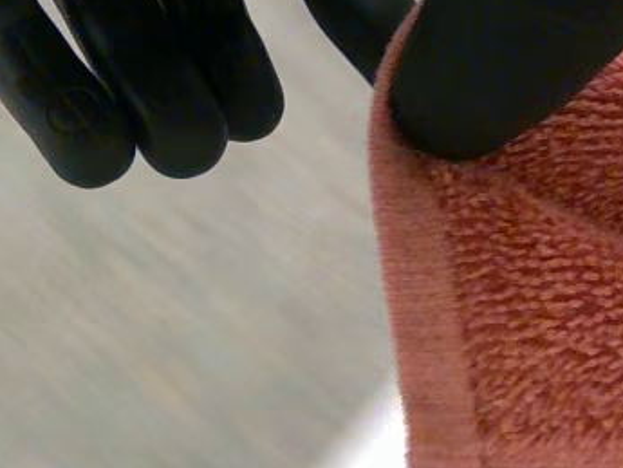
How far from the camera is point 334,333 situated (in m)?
0.573

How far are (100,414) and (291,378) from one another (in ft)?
0.485

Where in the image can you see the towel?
(620, 342)

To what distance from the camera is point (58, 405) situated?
1.694 feet

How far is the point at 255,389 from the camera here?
0.558m

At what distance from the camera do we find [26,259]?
0.503 metres

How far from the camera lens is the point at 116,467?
53.1cm

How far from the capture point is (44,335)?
51.0cm

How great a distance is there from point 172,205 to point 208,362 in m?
0.123

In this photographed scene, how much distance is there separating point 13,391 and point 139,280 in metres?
0.120

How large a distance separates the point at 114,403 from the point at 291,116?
256 mm

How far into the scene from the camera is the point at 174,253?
53.3 centimetres

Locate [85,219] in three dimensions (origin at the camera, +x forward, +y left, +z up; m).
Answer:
(0.513, 0.167, 0.011)

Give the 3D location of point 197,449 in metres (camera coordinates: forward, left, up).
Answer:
(0.548, 0.088, -0.164)

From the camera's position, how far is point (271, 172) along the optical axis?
550 mm
